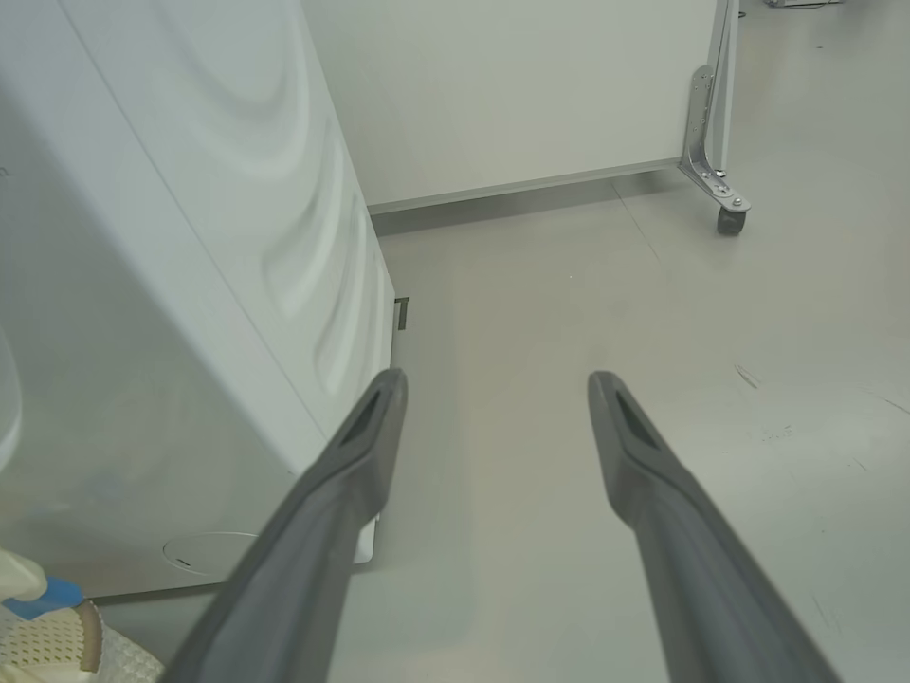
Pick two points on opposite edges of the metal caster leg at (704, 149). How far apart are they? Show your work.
Physical span: about 26.8 cm
Endpoints: (689, 92), (727, 234)
Apparent span = sqrt((727 - 689)^2 + (234 - 92)^2) = 147 px
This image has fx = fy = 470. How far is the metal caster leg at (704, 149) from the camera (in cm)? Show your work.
Distance from the camera = focal length * physical span / apparent span = 470 * 26.8 / 147 = 85.7 cm
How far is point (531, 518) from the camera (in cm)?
49.9
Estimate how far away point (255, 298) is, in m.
0.303
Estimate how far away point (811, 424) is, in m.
0.526
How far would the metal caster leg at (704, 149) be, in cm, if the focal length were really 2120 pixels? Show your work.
Distance from the camera = focal length * physical span / apparent span = 2120 * 26.8 / 147 = 386.5 cm
